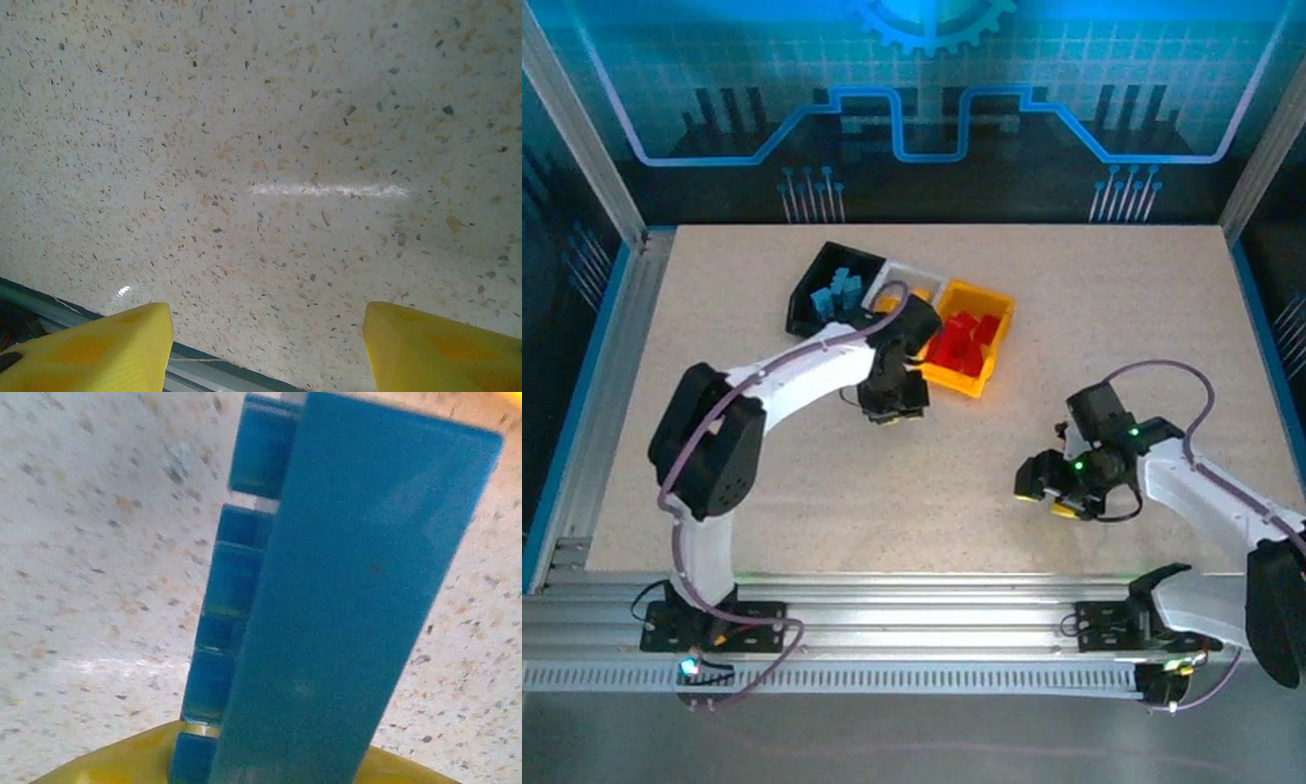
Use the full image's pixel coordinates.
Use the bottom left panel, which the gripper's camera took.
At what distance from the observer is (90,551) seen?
0.435ft

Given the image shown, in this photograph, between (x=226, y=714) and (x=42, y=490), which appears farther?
(x=42, y=490)

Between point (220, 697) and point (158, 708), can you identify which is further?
point (158, 708)

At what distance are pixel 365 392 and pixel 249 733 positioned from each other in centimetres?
10.4

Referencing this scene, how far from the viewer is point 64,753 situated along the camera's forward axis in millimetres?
155

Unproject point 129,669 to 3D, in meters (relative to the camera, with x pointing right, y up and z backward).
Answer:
(-0.042, -0.026, -0.149)

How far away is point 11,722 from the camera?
148mm

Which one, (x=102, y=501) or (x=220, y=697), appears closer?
(x=220, y=697)

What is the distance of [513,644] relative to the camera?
6.81 inches

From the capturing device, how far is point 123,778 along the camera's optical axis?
7.0 cm

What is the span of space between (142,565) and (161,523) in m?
0.014

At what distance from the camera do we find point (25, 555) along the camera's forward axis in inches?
5.11

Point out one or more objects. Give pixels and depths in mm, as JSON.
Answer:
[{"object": "long light blue lego", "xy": [341, 620], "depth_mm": 59}]

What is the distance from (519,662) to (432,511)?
0.489 ft

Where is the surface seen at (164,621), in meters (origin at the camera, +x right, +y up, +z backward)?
(-0.030, -0.010, -0.145)

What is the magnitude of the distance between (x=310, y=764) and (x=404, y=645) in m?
0.022

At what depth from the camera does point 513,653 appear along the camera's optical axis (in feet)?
0.573

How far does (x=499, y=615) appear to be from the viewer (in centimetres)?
16.7
